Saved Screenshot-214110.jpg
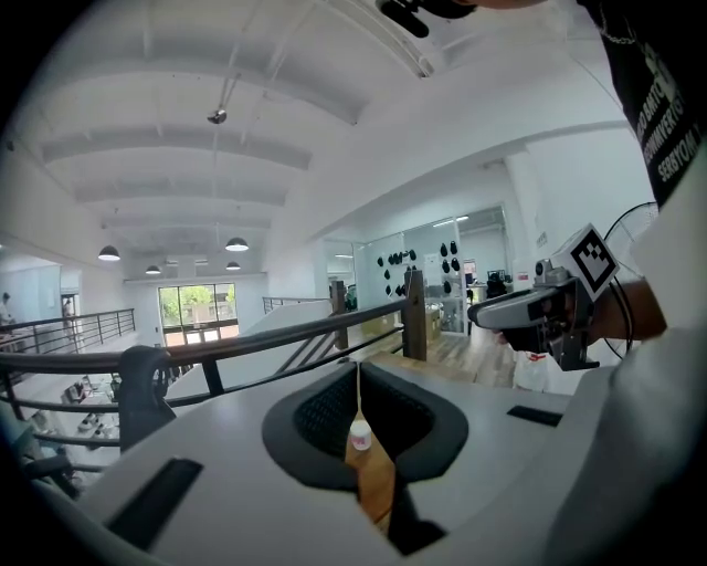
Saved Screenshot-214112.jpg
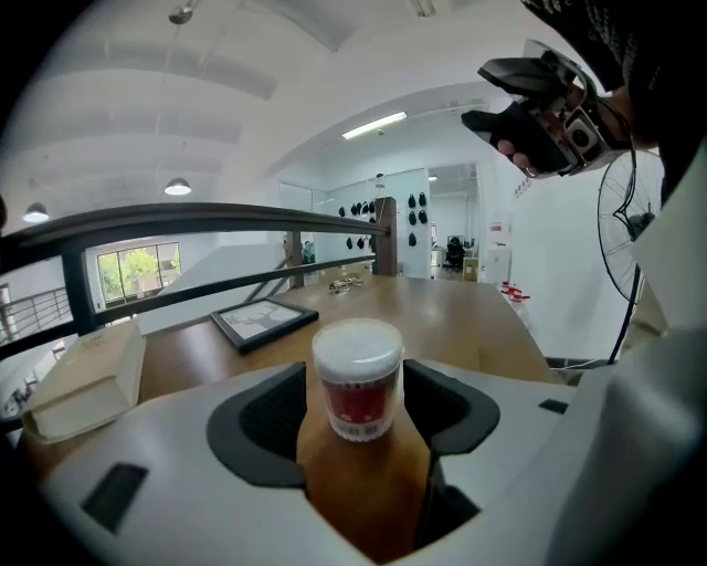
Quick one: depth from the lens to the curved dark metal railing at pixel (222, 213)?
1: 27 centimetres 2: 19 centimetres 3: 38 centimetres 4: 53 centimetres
3: 38 centimetres
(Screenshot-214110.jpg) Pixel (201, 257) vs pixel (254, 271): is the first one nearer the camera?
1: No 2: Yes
2: Yes
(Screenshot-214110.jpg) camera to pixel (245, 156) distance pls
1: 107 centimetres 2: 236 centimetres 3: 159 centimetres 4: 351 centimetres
2: 236 centimetres
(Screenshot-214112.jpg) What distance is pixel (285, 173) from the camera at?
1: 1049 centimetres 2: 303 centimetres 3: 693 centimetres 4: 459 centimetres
2: 303 centimetres
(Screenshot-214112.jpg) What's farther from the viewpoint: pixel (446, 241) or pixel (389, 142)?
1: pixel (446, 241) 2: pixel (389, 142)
1: pixel (446, 241)
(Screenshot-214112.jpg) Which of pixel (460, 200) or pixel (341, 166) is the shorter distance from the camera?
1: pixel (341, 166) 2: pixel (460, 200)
1: pixel (341, 166)
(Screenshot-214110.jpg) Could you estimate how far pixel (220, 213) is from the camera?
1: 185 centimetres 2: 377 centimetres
2: 377 centimetres
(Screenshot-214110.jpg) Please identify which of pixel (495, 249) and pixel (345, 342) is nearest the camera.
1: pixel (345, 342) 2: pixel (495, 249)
1: pixel (345, 342)
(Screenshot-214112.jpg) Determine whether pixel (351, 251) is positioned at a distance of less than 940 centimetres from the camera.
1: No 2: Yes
2: Yes
